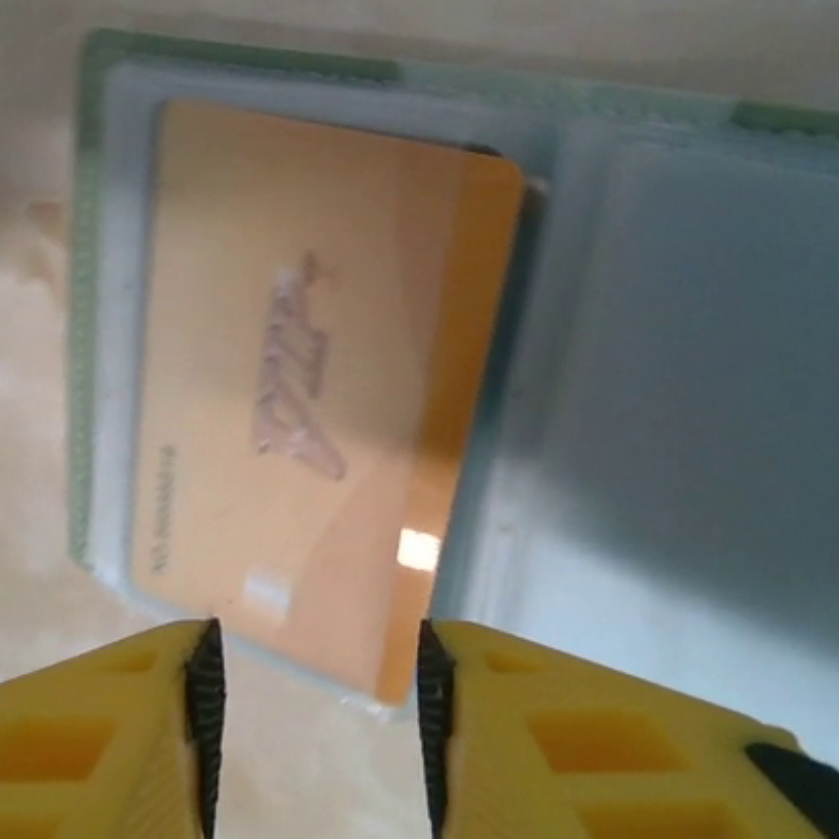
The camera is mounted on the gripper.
Measured at the fingertips, my distance to the credit card at (307, 387) is 4.1 cm.
